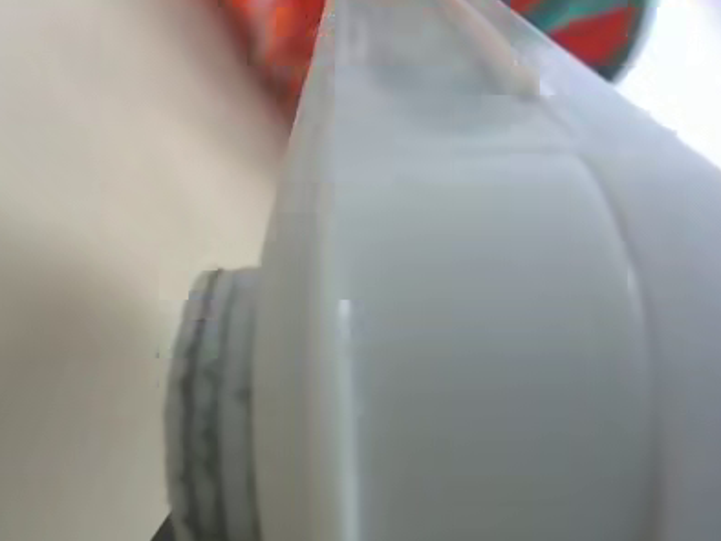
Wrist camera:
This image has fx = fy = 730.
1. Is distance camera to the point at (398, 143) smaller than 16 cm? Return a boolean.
True
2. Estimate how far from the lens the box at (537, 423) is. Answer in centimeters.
5
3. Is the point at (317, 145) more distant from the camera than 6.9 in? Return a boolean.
False
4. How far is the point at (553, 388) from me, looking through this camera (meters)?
0.05
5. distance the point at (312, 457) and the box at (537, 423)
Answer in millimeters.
16
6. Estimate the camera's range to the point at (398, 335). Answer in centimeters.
5
